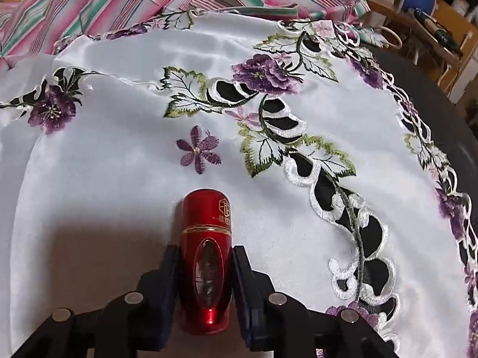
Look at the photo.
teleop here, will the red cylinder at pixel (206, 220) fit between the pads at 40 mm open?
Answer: Yes
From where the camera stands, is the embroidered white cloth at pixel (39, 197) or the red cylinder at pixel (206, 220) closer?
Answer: The red cylinder
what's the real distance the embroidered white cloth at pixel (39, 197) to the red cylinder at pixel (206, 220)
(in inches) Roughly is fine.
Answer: 5 in
